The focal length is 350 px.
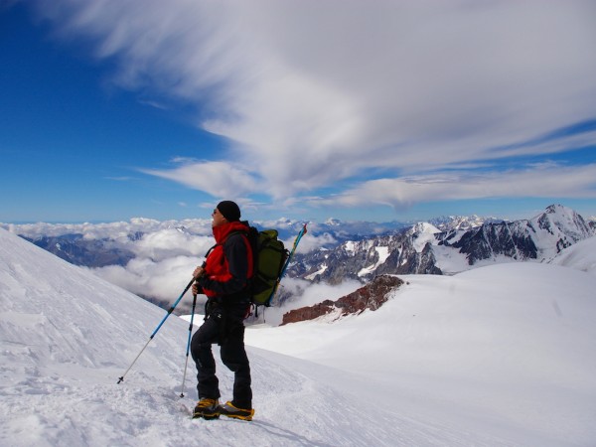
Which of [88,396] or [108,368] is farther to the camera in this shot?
[108,368]

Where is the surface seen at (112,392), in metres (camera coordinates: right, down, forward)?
(-2.64, 2.41, 5.04)

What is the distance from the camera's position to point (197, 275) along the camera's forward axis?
17.9 feet

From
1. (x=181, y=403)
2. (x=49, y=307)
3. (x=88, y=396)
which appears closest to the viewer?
(x=88, y=396)

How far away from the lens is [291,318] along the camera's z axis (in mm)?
74000

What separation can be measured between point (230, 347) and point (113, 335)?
3687 millimetres

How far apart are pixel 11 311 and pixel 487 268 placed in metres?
59.2

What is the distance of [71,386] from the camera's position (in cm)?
497

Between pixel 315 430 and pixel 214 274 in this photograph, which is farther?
pixel 315 430

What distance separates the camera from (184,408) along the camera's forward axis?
548 centimetres

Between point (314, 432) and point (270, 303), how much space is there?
2512 mm

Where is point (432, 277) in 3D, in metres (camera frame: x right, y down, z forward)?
(20.62, 8.29, 54.22)

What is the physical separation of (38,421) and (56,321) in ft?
12.3

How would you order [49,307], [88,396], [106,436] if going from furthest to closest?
[49,307]
[88,396]
[106,436]

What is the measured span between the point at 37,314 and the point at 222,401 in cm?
393

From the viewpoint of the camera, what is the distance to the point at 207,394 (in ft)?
18.4

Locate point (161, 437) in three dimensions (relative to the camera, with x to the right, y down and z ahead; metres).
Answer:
(-1.65, 2.58, 4.27)

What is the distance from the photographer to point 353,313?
5266 cm

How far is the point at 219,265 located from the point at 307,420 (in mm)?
3758

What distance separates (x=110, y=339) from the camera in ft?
24.7

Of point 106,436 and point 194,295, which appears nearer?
point 106,436

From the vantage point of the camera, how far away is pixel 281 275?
5.92m

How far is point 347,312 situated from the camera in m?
55.8
